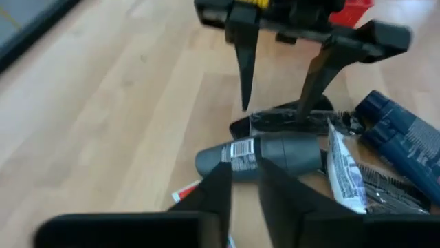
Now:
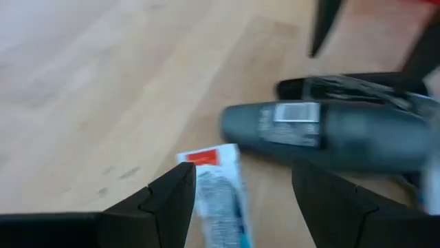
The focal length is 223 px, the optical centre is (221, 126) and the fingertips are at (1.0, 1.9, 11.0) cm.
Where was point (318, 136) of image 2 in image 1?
[257, 161]
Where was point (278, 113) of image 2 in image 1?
[231, 150]
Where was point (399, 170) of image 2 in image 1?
[314, 168]
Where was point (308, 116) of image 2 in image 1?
[248, 149]
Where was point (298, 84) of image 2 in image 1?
[244, 122]
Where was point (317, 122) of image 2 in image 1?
[253, 153]
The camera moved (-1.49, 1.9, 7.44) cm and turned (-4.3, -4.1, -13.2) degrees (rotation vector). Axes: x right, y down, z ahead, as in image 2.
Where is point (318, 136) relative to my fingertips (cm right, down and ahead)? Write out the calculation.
In image 1: (257, 161)
Lens distortion: small
With the camera's turn undone = (257, 161) rotated by (4.3, 4.1, 13.2) degrees = (266, 154)
Parallax in x = 266 - 318 = -52 px
Pixels from centre = 266 - 221 = 45 px
Depth = (focal length * move right - pixels from centre * move ahead) / parallax = (223 * (-1.49) - 45 * 7.44) / (-52) = (-332.27 - 334.8) / (-52) = -667.07 / (-52) = 12.8 cm
Right of the camera = (x - centre x) * depth / focal length = (318 - 221) * 12.8 / 223 = 5.6 cm
Down from the camera = (y - centre y) * depth / focal length = (136 - 126) * 12.8 / 223 = 0.6 cm
From the fingertips = (right, down, depth) - fingertips = (5.6, 0.6, 12.8) - (1.0, 1.9, 11.0) = (4.6, -1.3, 1.8) cm
Between the fingers? no
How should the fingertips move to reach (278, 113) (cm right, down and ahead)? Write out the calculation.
In image 1: (231, 150)
Lens distortion: small
With the camera's turn undone = (231, 150) rotated by (4.3, 4.1, 13.2) degrees = (243, 137)
Parallax in x = 243 - 278 = -35 px
Pixels from centre = 243 - 221 = 22 px
Depth = (focal length * move right - pixels from centre * move ahead) / parallax = (223 * (-1.49) - 22 * 7.44) / (-35) = (-332.27 - 163.68) / (-35) = -495.95 / (-35) = 14.2 cm
Right of the camera = (x - centre x) * depth / focal length = (278 - 221) * 14.2 / 223 = 3.6 cm
Down from the camera = (y - centre y) * depth / focal length = (113 - 126) * 14.2 / 223 = -0.8 cm
From the fingertips = (right, down, depth) - fingertips = (3.6, -0.8, 14.2) - (1.0, 1.9, 11.0) = (2.6, -2.7, 3.2) cm
Between the fingers? no
